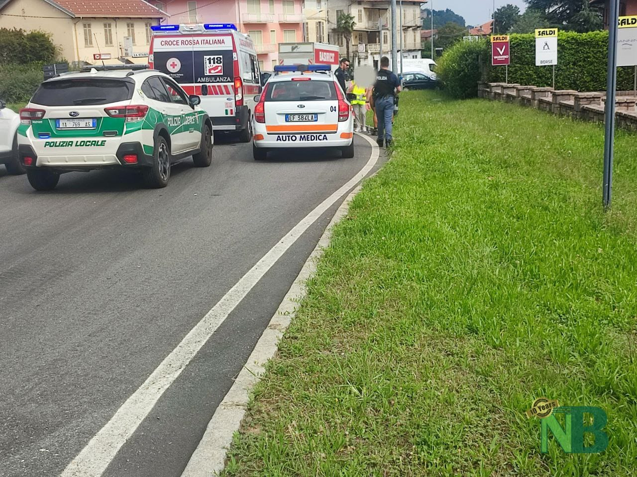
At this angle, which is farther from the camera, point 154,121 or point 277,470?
point 154,121

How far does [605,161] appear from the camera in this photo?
23.5ft

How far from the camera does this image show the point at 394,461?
3.13 m

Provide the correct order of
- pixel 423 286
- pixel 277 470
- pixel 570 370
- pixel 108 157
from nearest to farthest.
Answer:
pixel 277 470
pixel 570 370
pixel 423 286
pixel 108 157

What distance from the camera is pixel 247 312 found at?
5.31m

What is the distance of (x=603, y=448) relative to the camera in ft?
10.1

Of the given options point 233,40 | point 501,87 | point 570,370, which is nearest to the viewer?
point 570,370

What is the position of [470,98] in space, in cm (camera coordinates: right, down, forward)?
(650, -600, 3300)

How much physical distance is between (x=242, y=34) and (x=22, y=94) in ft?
127

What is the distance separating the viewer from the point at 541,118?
19.0m

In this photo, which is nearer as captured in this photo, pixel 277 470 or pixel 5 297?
pixel 277 470

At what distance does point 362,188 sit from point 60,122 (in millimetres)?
4324

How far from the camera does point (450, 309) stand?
15.6ft

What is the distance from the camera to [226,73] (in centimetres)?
1753

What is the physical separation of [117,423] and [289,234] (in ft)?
13.9

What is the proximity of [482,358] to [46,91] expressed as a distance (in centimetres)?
859

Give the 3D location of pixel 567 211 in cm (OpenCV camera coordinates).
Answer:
(247, -27, 762)

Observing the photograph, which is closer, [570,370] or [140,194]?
[570,370]

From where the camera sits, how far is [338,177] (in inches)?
472

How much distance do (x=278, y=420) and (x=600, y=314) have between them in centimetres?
223

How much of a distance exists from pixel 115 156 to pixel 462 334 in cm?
726

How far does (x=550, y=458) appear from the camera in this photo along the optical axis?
3.06 meters

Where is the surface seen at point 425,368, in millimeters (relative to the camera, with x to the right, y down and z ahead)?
(549, 669, 3947)
